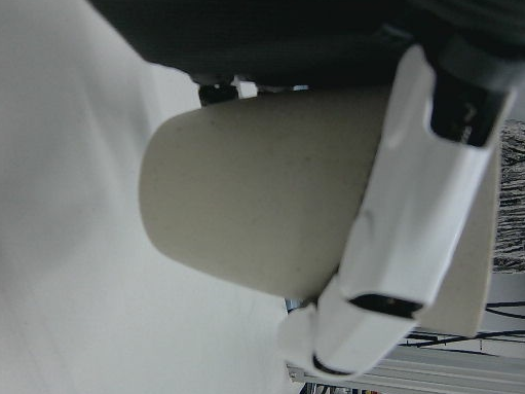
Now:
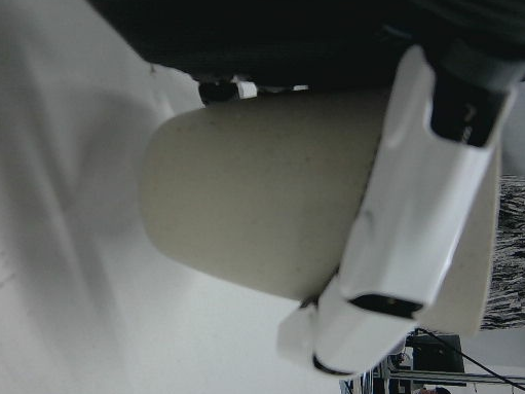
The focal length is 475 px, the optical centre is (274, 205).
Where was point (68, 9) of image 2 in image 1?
out of view
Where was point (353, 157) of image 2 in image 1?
moved
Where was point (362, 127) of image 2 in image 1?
moved
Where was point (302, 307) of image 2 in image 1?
on the gripper
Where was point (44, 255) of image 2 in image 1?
out of view
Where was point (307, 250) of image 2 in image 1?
moved
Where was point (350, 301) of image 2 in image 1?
on the gripper
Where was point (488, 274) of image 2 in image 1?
moved
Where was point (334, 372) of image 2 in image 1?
on the gripper
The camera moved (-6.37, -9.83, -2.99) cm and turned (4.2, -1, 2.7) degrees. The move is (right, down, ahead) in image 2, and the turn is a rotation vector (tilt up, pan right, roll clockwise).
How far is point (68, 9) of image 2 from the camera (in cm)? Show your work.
Same point in image 1: out of view, so can't triangulate
Depth ≈ 16.6 cm
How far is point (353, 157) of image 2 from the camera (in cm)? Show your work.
Same point in image 1: it moved, so can't triangulate
Depth ≈ 11.0 cm
